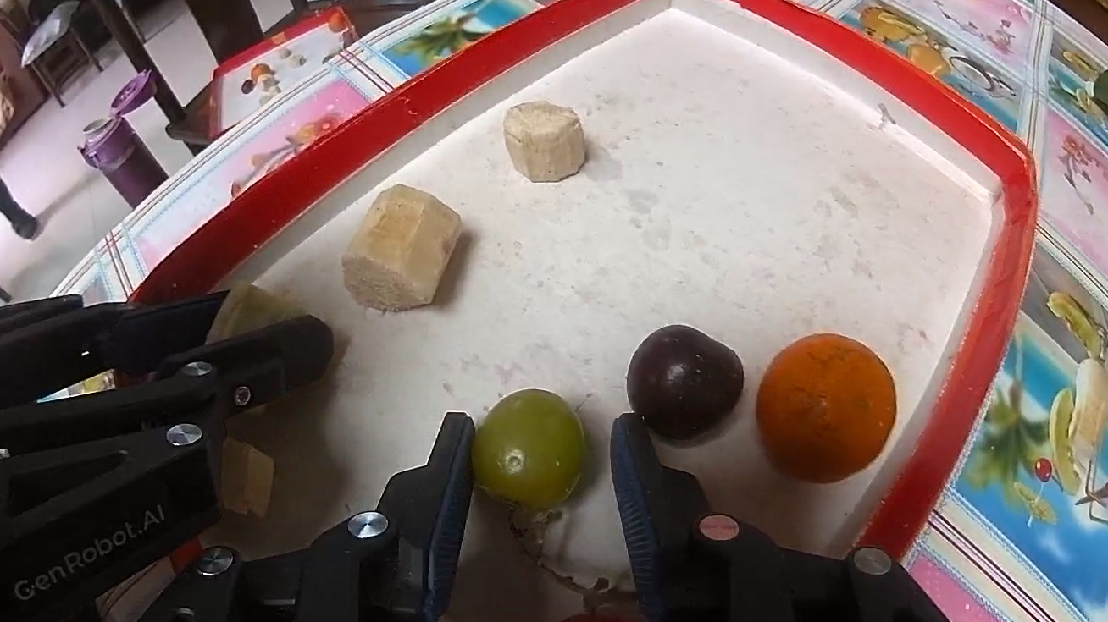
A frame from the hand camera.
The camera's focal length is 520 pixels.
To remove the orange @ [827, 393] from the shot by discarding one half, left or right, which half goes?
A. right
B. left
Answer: A.
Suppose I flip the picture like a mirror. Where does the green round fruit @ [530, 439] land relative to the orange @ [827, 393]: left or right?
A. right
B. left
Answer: A.
